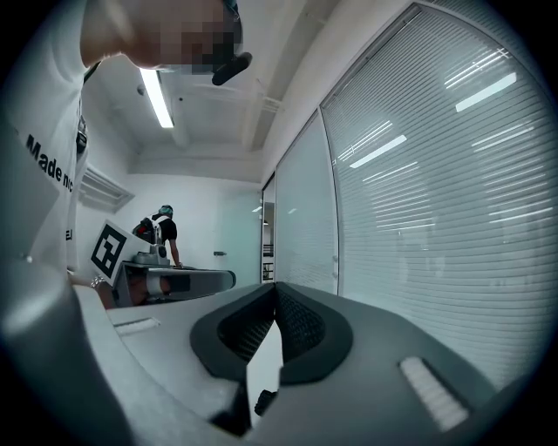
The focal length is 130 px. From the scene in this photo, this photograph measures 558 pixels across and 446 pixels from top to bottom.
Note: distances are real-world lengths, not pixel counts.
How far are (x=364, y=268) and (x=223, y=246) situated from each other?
2.474 meters

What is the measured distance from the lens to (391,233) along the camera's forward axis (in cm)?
45.3

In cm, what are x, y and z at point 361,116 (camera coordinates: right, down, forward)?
(48.4, -61.5, 57.6)

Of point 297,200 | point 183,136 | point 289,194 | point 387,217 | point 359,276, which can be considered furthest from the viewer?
point 183,136

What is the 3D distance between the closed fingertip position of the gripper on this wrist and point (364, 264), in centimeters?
64.4

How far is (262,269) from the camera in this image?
2.640 meters

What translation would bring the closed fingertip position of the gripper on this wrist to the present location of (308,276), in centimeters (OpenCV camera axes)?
(23.8, 38.9, 87.6)

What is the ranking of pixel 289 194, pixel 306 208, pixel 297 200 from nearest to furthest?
pixel 306 208
pixel 297 200
pixel 289 194

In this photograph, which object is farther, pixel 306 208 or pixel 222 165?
pixel 222 165

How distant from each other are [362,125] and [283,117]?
169.8 centimetres

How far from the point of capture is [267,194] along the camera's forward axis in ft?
9.540

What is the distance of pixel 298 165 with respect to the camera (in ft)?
4.311

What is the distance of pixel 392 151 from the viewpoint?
44.0 centimetres

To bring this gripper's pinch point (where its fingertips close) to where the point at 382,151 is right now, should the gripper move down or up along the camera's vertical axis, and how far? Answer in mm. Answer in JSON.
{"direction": "up", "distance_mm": 387}

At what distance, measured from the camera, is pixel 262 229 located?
109.88 inches

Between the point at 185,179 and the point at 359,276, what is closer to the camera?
the point at 359,276

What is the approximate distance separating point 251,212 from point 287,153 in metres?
1.531

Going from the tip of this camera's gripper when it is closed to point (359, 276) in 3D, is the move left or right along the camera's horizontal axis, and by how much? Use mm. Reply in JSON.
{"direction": "right", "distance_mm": 412}

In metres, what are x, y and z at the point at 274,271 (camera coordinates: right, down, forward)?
(-0.065, 0.691, 1.728)

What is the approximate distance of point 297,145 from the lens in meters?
1.362

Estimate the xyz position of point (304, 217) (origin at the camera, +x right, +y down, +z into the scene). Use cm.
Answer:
(22.2, -3.0, 112.4)

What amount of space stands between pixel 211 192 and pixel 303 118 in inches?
89.19

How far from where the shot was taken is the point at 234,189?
277.7 cm

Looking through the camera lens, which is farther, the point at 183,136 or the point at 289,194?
the point at 183,136

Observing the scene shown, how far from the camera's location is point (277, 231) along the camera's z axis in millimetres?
1740

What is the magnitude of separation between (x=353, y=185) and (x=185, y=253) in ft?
9.479

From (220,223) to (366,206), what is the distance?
2.555 metres
